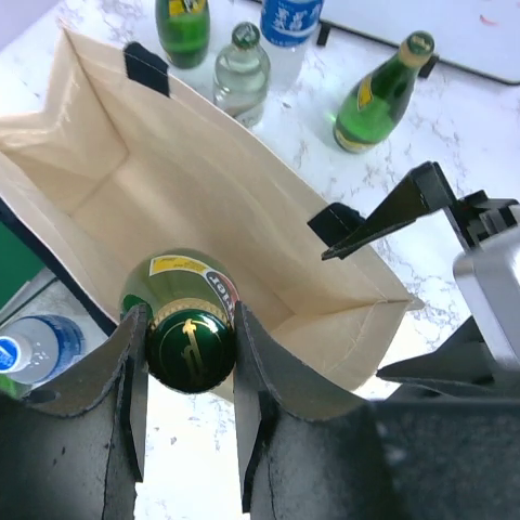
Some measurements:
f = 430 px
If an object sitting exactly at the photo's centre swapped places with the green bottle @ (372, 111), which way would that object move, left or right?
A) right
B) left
A) right
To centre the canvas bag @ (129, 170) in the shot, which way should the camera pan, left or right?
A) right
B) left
B) left
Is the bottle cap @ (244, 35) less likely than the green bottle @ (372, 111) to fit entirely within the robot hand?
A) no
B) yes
A) no
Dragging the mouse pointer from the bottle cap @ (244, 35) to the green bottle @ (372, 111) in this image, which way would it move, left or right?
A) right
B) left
A) right
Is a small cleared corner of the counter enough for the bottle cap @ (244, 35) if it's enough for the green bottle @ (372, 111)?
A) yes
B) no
A) yes
